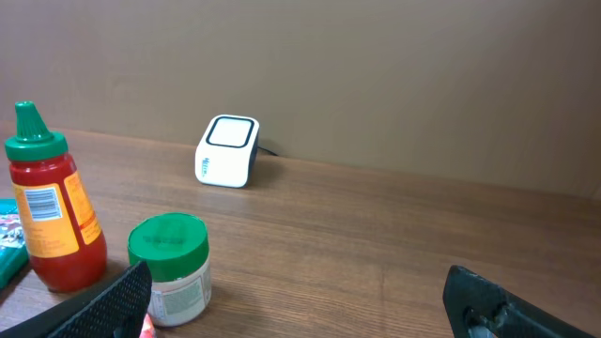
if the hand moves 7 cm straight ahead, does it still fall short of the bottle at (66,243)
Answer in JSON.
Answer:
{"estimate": true}
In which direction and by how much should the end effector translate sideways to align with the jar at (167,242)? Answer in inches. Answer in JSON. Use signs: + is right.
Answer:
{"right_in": -4.3}
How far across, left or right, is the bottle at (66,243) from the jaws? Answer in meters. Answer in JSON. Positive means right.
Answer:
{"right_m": -0.210}
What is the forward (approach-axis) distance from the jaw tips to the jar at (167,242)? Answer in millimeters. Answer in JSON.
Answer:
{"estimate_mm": 132}
